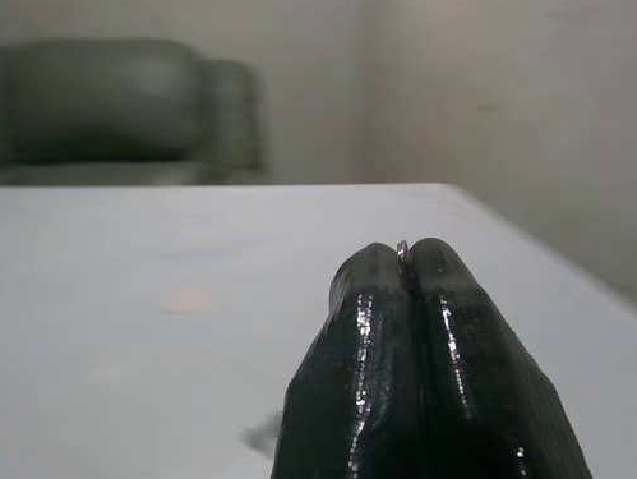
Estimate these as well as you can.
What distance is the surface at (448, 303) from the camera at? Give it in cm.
7.0
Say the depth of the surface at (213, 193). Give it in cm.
86.7
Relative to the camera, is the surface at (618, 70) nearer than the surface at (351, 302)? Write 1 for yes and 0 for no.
0
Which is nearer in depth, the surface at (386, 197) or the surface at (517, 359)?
surface at (517, 359)
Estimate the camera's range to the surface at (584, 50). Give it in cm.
75.4
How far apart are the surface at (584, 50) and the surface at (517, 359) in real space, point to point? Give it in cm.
83.8
